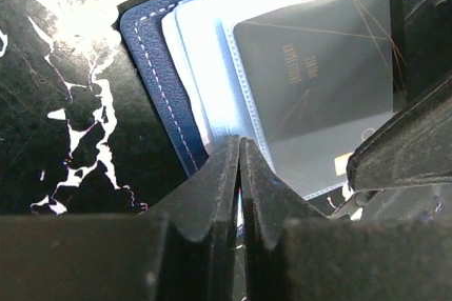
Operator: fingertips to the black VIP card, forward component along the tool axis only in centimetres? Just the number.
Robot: 1.6
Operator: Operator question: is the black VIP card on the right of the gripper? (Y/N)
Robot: Y
